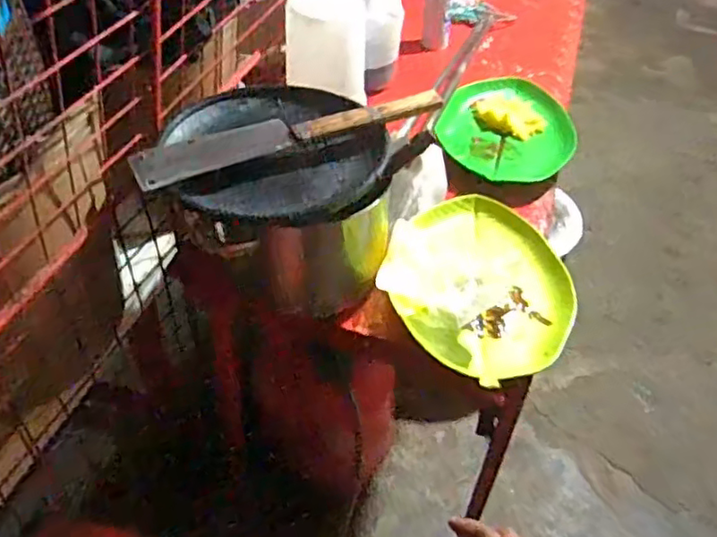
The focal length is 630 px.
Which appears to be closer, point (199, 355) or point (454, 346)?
point (454, 346)

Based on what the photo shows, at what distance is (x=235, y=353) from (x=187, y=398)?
12.7 centimetres

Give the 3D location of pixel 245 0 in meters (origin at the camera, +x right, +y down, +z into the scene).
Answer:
(-0.181, -0.432, 0.999)

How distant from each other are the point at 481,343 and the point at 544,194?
1.242ft

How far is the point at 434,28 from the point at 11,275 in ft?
3.775

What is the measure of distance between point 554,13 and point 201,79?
1187mm

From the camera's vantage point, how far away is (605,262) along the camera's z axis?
226.7 cm

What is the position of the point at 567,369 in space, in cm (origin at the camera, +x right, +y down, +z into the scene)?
(65.5, 31.4, 195.3)

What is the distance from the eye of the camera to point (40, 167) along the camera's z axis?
656mm

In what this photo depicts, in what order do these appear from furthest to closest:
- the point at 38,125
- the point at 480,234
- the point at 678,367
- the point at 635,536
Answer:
the point at 678,367 → the point at 635,536 → the point at 480,234 → the point at 38,125

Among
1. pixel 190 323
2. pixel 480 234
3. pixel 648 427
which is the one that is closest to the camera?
pixel 480 234

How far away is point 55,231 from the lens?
0.716 m

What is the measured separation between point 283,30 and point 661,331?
64.59 inches

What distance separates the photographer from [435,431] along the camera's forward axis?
5.590 feet

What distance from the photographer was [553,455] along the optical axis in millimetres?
1652

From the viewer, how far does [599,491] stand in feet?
5.228

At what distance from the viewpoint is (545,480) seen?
1601mm

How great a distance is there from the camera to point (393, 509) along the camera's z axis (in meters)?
1.555

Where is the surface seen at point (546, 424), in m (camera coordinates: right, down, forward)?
(0.516, 0.426, 1.713)

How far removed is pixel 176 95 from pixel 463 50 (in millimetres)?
861

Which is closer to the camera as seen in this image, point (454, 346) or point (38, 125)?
point (38, 125)

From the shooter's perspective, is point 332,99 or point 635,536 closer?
point 332,99

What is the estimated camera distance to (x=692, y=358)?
6.564 feet
